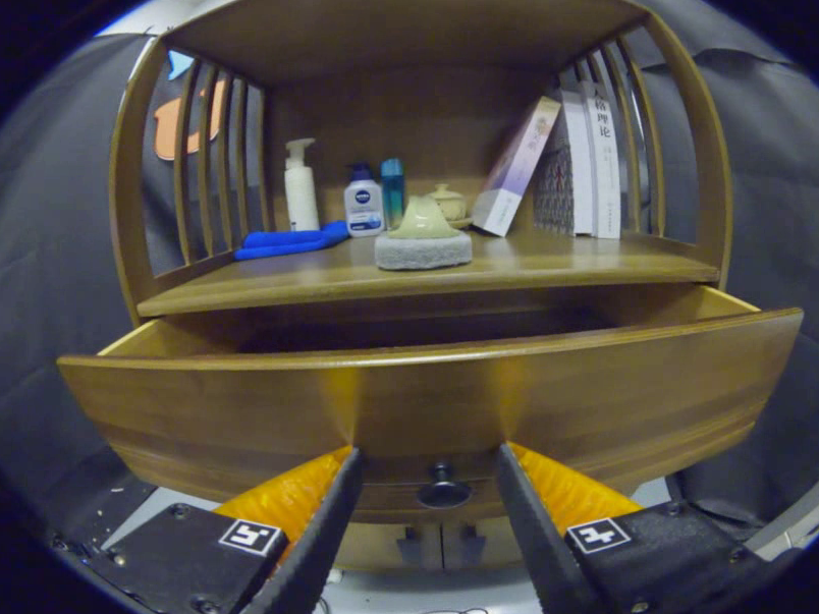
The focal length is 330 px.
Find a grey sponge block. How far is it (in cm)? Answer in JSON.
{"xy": [398, 253], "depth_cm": 22.3}
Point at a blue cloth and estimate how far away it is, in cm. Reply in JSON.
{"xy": [267, 242], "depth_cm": 39.6}
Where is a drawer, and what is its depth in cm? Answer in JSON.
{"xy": [615, 375], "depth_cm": 12.6}
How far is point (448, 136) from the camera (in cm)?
46.5
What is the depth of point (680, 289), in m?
0.24
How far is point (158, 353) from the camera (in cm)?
21.4
